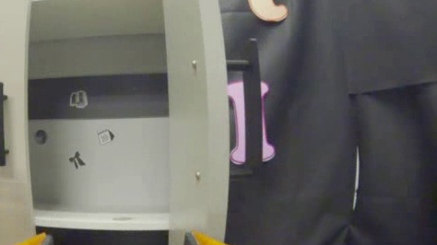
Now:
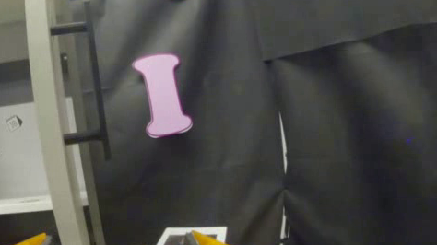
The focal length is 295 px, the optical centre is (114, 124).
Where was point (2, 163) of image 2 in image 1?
[88, 176]
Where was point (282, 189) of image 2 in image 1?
[348, 224]
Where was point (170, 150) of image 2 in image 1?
[250, 177]
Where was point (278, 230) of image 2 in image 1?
out of view
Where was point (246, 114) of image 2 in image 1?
[327, 147]
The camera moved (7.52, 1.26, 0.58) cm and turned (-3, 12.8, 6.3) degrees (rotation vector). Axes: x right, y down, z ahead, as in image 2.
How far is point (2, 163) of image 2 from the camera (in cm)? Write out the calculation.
Same point in image 1: (88, 176)
Lens distortion: too large to triangulate
Estimated depth ≈ 72.0 cm
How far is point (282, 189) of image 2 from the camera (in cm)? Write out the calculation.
Same point in image 1: (348, 224)
Lens distortion: too large to triangulate
Estimated depth ≈ 105.2 cm
